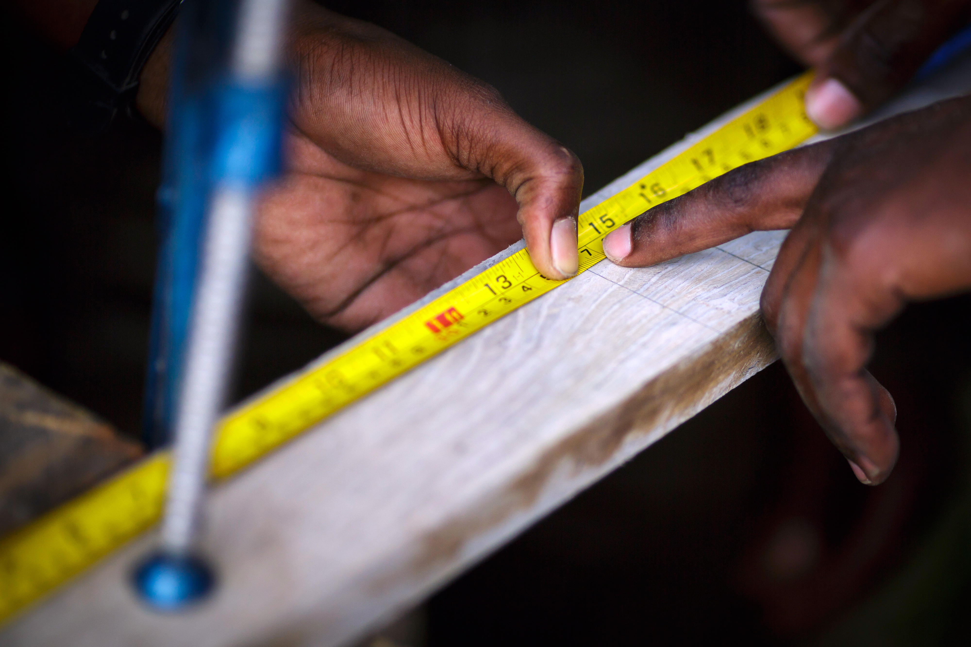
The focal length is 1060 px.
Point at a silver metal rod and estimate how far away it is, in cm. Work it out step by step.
Pixel: (206, 362)
Opposite edges: (174, 552), (235, 190)
Span in pixels = sqrt((235 - 174)^2 + (552 - 190)^2) = 367 px
Actual span ≈ 11.5 cm
Distance from the camera = focal length * actual span / span in pixels = 1060 * 11.5 / 367 = 33.2 cm
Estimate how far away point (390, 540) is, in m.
0.379
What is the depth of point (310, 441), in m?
0.410
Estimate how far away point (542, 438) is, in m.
0.407
